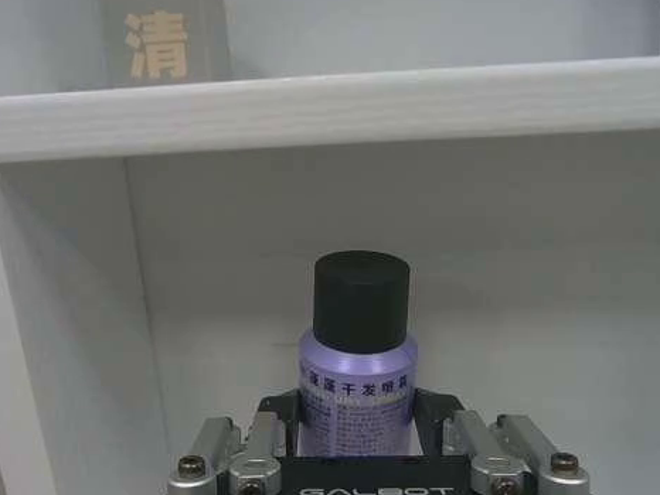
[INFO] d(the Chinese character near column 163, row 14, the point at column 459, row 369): 0.178 m
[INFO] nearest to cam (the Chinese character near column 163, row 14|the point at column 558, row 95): the point at column 558, row 95
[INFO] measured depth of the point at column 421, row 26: 0.210 m
